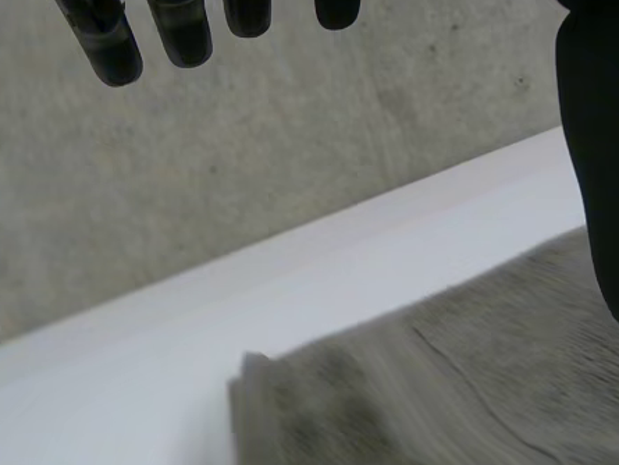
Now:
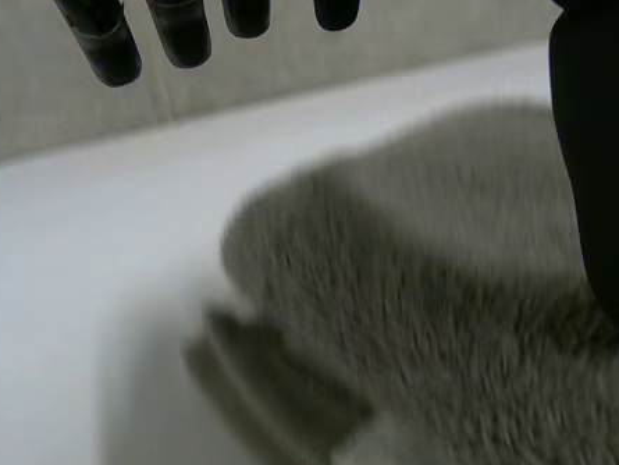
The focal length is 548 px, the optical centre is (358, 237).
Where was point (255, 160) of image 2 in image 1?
[514, 200]
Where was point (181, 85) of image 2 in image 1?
[403, 154]
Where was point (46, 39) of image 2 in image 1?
[304, 132]
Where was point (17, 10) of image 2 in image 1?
[284, 113]
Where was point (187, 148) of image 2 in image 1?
[435, 202]
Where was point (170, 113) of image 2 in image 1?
[395, 179]
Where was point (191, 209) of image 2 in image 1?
[496, 240]
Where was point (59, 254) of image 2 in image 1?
[415, 282]
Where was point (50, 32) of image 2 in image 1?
[307, 126]
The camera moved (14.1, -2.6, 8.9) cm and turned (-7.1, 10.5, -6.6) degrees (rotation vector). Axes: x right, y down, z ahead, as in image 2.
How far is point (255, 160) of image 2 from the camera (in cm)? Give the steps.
In image 1: (514, 200)
Lens distortion: small
Without the rotation = (514, 200) rotated by (7.1, -10.5, 6.6) degrees = (418, 146)
Parallax in x = 418 - 255 = 163 px
Pixels from centre = 418 - 358 = 60 px
Depth = (focal length · move right - pixels from centre · move ahead) / parallax = (548 · 14.1 - 60 · 8.9) / 163 = (7726.8 - 534) / 163 = 7192.8 / 163 = 44.1 cm
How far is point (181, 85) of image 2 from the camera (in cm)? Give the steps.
In image 1: (403, 154)
Lens distortion: small
Without the rotation = (403, 154) rotated by (7.1, -10.5, 6.6) degrees = (316, 83)
Parallax in x = 316 - 181 = 135 px
Pixels from centre = 316 - 358 = -42 px
Depth = (focal length · move right - pixels from centre · move ahead) / parallax = (548 · 14.1 - (-42) · 8.9) / 135 = (7726.8 - (-373.8)) / 135 = 8100.6 / 135 = 60.0 cm
